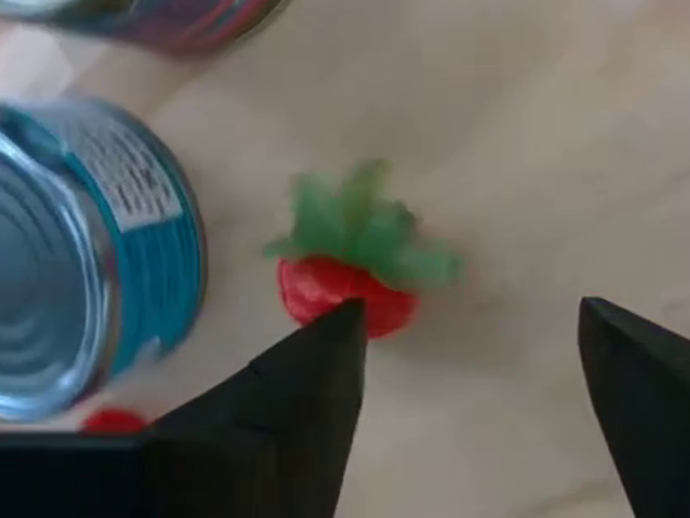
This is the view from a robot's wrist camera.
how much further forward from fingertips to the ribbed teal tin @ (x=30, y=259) Ignoring sideways offset, the ribbed teal tin @ (x=30, y=259) is ahead of the fingertips along the tool axis by 2.0 cm.
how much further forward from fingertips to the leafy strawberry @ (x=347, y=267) Ignoring sideways offset, the leafy strawberry @ (x=347, y=267) is ahead of the fingertips along the tool axis by 2.3 cm.
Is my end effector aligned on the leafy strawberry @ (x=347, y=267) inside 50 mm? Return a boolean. true
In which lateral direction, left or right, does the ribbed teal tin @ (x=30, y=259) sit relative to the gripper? Relative to the end effector, the ribbed teal tin @ (x=30, y=259) falls on the left.
